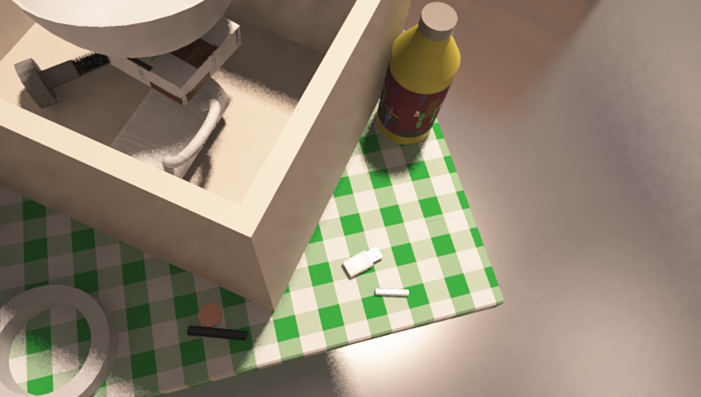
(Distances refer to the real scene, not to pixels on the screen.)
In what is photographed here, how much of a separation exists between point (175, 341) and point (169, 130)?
190 millimetres

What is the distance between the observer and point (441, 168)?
1.766 feet

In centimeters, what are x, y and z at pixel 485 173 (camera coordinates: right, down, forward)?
(33.6, -6.3, 125.0)

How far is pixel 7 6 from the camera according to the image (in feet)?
1.709

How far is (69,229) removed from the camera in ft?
1.575

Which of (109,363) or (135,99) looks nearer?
(109,363)

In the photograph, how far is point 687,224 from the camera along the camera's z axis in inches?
48.86

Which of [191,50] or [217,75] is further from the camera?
[217,75]

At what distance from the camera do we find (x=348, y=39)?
319 millimetres

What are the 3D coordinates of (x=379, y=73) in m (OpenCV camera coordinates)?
(0.027, -0.118, 0.474)

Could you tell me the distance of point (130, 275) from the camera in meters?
0.468

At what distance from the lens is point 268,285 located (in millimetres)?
376

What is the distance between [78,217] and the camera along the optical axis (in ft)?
1.511

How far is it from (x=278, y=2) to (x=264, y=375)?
75.9cm

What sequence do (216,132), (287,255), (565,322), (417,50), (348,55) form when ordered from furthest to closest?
1. (565,322)
2. (216,132)
3. (417,50)
4. (287,255)
5. (348,55)

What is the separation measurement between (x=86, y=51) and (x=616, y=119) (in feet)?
4.193

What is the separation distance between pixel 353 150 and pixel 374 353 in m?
0.651

